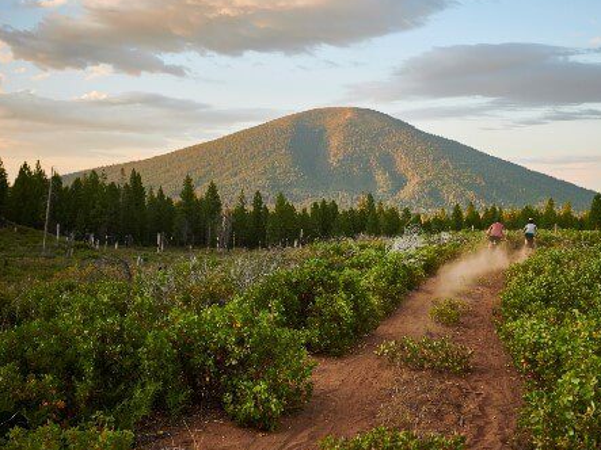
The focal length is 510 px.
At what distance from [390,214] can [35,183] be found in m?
50.5

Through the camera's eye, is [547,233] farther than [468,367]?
Yes

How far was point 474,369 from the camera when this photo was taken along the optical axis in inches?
385

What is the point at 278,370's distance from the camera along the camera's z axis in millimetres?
8322

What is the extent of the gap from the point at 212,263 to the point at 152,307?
12840 millimetres

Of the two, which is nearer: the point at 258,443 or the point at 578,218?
the point at 258,443

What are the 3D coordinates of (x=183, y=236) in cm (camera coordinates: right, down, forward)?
(-1649, 154, 7639)

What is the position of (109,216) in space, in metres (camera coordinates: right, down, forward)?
(-25.38, -1.33, 72.18)

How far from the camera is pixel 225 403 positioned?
313 inches

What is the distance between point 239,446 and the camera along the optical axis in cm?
722

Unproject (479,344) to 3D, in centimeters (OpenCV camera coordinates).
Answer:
(402, 268, 1127)

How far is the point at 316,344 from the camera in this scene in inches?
440

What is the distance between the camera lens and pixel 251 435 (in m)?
7.54

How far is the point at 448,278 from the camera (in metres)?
18.9

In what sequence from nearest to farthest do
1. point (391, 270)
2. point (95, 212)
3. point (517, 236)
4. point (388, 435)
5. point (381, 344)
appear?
1. point (388, 435)
2. point (381, 344)
3. point (391, 270)
4. point (517, 236)
5. point (95, 212)

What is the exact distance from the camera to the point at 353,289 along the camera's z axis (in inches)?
501

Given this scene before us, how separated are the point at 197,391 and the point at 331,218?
2630 inches

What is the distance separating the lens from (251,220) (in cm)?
7613

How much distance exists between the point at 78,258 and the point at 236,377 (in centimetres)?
4258

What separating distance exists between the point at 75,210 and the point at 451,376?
7302 centimetres

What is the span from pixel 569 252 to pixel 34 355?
15.7 m

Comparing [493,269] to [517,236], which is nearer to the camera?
[493,269]

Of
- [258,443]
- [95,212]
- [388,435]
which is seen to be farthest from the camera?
[95,212]
